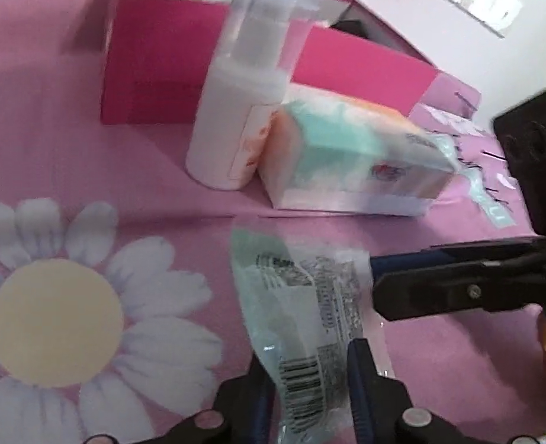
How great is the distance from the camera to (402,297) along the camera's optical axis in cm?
13.2

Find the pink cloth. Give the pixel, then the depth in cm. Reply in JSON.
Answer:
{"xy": [28, 135], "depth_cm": 19.3}

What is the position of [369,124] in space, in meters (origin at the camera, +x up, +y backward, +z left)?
(0.062, -0.215, -0.059)

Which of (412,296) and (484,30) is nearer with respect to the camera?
(412,296)

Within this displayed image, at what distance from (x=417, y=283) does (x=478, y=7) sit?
1.885 feet

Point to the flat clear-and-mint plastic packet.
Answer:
(304,324)

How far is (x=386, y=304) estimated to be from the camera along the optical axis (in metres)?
0.134

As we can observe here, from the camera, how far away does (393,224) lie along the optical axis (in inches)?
9.60

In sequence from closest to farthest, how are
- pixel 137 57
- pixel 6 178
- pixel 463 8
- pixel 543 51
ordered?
pixel 6 178, pixel 137 57, pixel 463 8, pixel 543 51

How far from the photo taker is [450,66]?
54.1 centimetres

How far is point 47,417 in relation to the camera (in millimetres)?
95

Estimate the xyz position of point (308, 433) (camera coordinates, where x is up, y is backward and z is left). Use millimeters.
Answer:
(-71, -108, -11)

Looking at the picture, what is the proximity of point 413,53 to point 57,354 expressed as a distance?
0.372m

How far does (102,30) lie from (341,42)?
9.79 inches

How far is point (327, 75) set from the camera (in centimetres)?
26.1

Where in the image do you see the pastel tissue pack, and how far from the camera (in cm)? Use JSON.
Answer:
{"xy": [355, 159], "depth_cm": 19.5}

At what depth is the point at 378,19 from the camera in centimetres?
35.1

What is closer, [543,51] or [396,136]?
[396,136]

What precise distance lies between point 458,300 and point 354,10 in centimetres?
38.5

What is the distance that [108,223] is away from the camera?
16.7 cm
